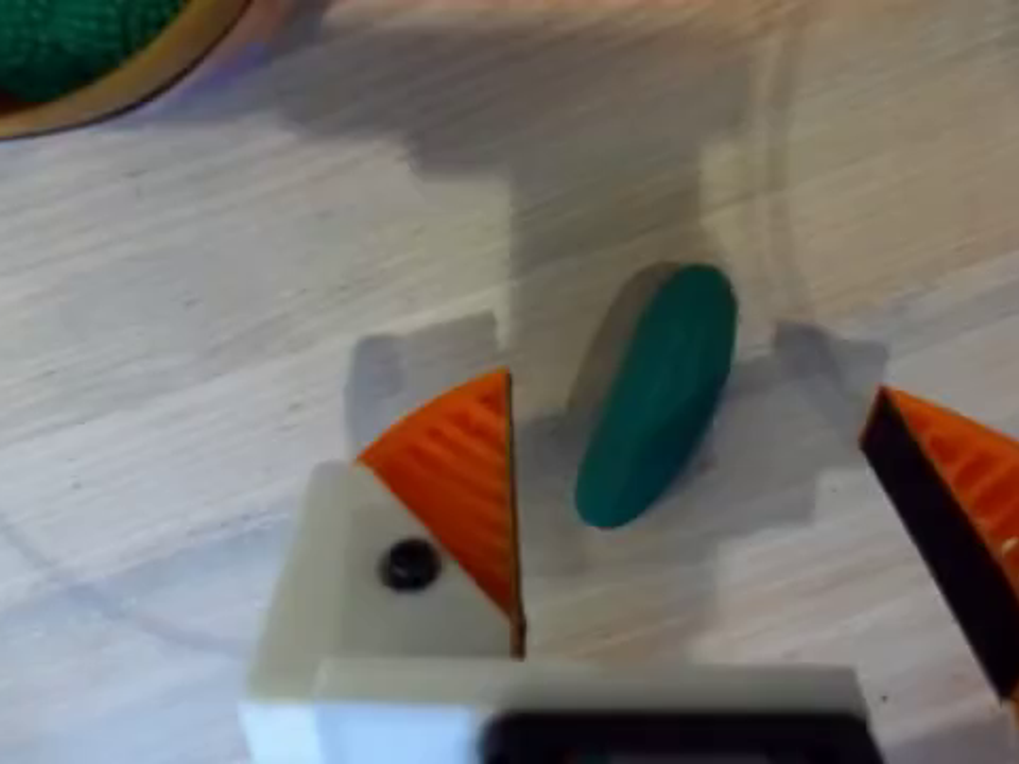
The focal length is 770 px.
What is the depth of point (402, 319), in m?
0.246
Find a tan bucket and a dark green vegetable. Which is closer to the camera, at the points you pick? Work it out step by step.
Tan bucket: at (64, 111), depth ~ 13.3 cm
Dark green vegetable: at (657, 417), depth ~ 23.4 cm
Depths: 13.3 < 23.4
Closer: tan bucket
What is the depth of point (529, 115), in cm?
23.2
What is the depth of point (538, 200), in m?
0.239
